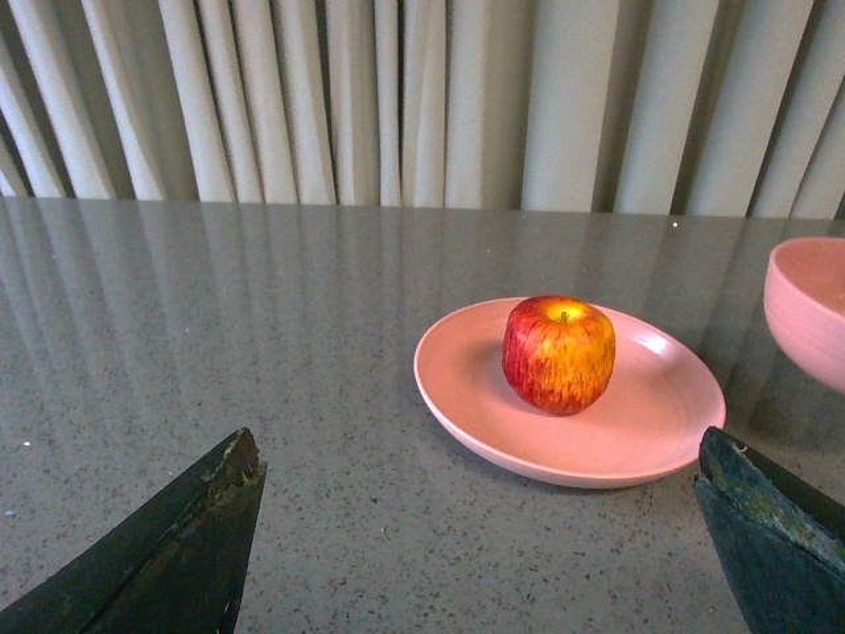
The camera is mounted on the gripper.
Measured along the approach axis, the fingertips are short of the apple by 17.7 cm.
Measured along the approach axis, the fingertips are short of the plate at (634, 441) by 16.2 cm.
For the fingers to line up with the plate, the hand should shift 12.0 cm right.
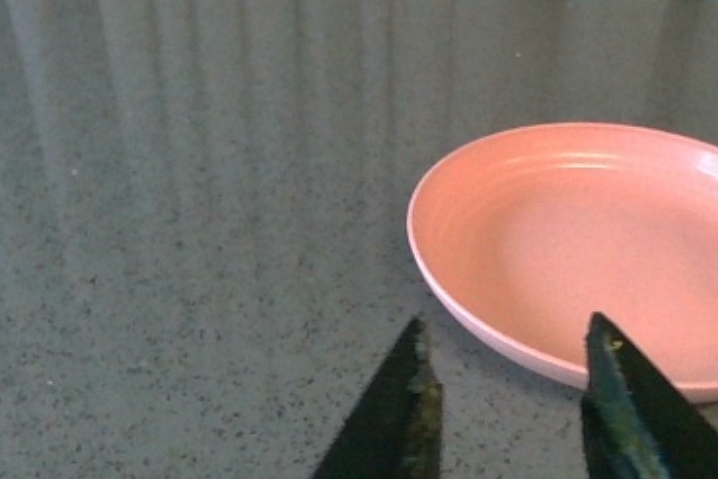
Measured along the approach axis, the fingertips are short of the plate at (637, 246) by 22.7 cm.
For the fingers to line up with the plate, the hand should shift 9.4 cm right.
